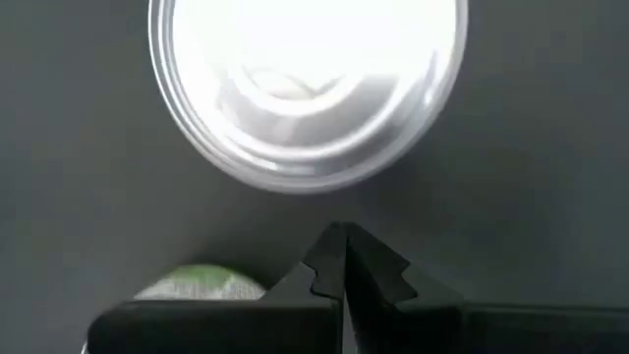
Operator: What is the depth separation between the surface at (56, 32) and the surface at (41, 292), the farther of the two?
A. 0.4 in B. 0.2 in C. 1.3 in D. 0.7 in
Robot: C
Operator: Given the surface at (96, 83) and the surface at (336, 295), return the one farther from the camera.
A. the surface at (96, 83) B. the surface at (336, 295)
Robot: A
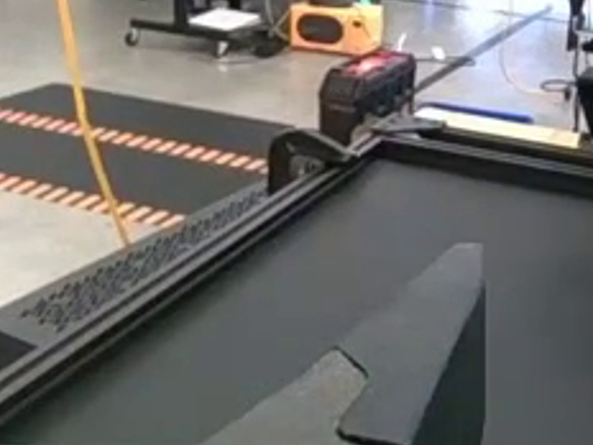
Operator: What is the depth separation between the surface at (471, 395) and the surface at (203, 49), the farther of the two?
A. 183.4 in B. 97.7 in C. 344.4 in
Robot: A
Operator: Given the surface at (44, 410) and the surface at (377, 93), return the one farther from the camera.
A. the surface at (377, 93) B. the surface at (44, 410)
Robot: A
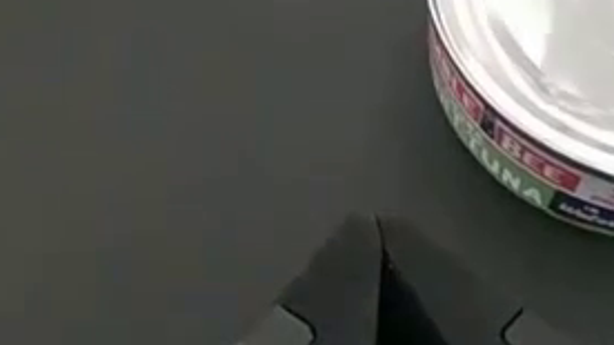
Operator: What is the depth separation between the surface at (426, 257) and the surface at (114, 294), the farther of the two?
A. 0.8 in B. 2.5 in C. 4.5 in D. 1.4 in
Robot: B
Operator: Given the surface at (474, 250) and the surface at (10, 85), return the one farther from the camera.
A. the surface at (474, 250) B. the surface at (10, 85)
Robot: B
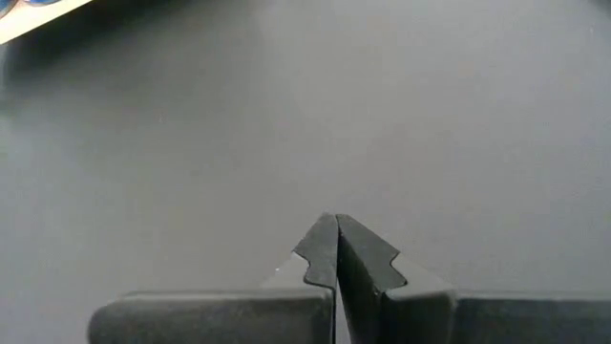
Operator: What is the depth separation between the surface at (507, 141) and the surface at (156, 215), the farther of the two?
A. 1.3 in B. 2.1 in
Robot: A
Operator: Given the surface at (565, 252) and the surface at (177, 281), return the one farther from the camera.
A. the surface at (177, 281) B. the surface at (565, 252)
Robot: A
